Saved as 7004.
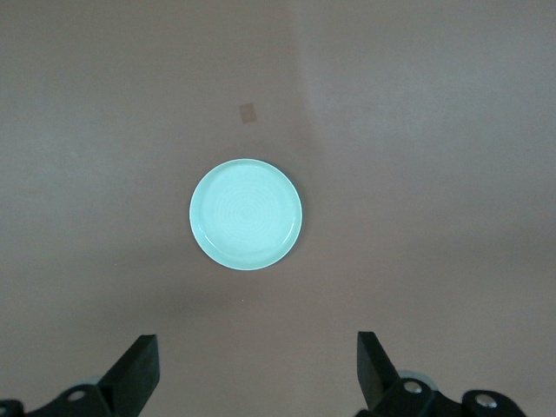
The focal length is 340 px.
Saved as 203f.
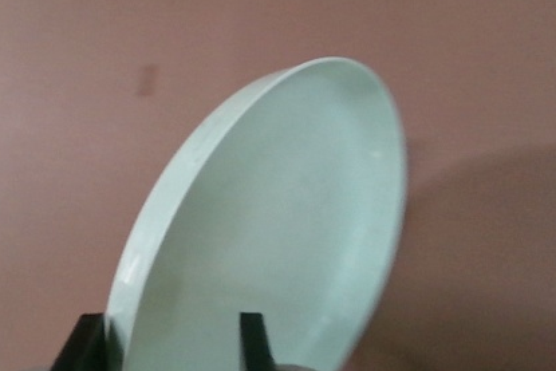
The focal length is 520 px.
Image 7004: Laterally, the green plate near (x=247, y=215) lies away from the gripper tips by 4.7cm left.
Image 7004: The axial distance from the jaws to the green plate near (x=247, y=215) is 40.6cm.
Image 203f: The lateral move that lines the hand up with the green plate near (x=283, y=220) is 4.3cm right.
